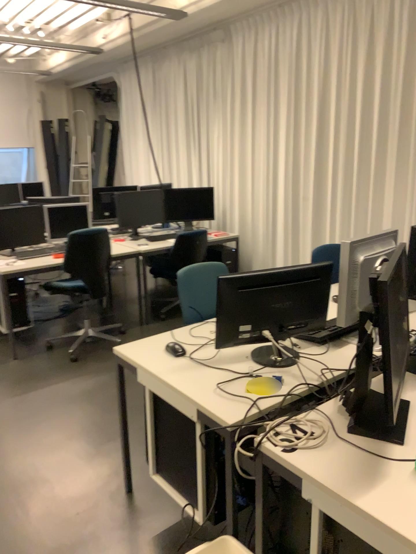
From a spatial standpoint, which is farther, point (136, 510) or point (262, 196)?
point (262, 196)

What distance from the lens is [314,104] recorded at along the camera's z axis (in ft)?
13.5

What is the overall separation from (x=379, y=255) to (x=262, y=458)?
91cm

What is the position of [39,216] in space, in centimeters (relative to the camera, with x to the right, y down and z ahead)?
(-166, -54, 457)

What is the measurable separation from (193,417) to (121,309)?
116 inches

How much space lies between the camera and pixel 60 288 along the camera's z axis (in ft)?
12.8

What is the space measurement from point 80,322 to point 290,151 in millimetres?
2591

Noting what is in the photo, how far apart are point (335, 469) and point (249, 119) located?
4.08 metres

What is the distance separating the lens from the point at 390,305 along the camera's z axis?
3.87 feet

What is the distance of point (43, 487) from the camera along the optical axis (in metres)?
2.23

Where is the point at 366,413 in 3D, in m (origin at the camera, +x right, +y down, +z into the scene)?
(0.50, 0.45, 1.46)

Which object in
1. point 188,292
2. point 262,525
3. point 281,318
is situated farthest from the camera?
point 188,292

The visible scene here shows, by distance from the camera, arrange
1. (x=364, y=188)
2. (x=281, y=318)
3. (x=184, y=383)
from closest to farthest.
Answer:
(x=184, y=383), (x=281, y=318), (x=364, y=188)

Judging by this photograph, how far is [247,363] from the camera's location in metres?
1.84

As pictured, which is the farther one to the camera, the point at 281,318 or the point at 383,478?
the point at 281,318

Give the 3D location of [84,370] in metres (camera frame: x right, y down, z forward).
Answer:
(-0.92, 0.74, 3.48)

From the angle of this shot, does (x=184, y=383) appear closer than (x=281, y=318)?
Yes

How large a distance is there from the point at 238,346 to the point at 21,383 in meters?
2.02

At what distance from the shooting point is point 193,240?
15.1 ft

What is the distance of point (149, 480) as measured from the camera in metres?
2.24

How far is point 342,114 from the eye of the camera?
12.9ft

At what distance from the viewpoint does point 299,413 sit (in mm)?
1499

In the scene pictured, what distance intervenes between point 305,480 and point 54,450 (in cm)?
176
